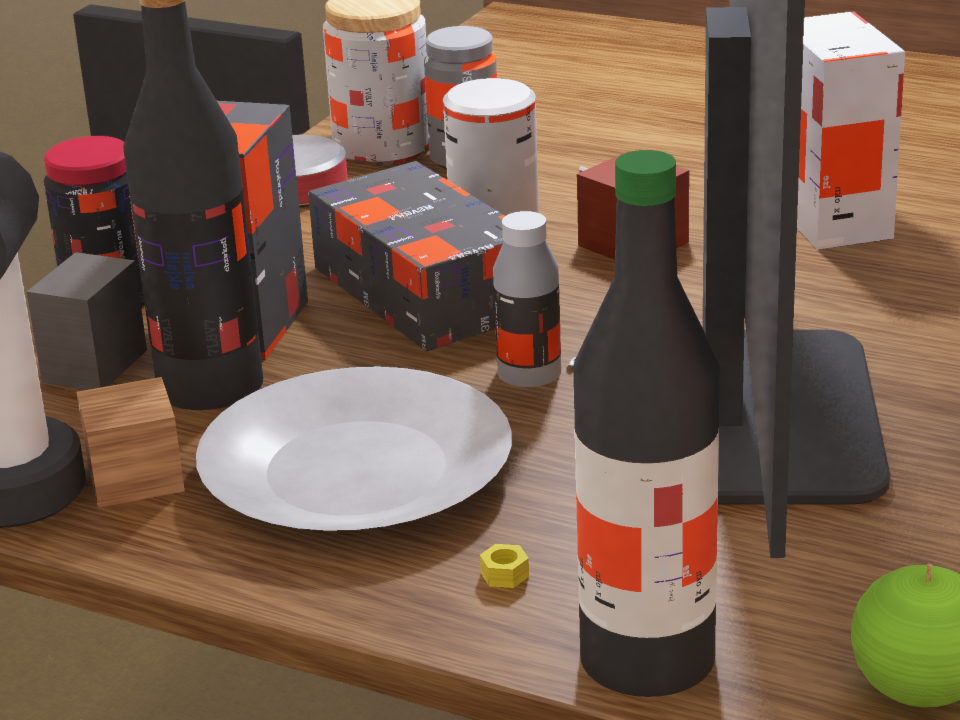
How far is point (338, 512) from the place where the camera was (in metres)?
1.271

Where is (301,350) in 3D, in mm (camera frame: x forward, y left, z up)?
(1473, 131, 7)

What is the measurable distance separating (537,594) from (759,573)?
13.4cm

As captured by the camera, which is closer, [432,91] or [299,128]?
[432,91]

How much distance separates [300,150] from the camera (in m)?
1.716

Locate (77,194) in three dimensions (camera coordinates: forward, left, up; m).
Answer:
(1.477, 0.296, 0.122)

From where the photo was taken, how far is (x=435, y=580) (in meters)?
1.208

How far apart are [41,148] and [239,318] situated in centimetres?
285.9

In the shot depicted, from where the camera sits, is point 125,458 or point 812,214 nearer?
point 125,458

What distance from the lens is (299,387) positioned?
1385 millimetres

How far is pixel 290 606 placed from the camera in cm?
119.1

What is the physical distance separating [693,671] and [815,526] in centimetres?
17.8

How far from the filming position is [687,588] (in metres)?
1.073

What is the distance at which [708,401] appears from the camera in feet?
3.377

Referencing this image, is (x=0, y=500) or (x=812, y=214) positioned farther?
(x=812, y=214)

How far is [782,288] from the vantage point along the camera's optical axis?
3.285 ft

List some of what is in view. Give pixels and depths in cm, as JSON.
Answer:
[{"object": "jar", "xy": [376, 79], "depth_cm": 172.6}, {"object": "bottle", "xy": [527, 303], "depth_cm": 137.9}]

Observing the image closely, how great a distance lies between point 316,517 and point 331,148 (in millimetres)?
537
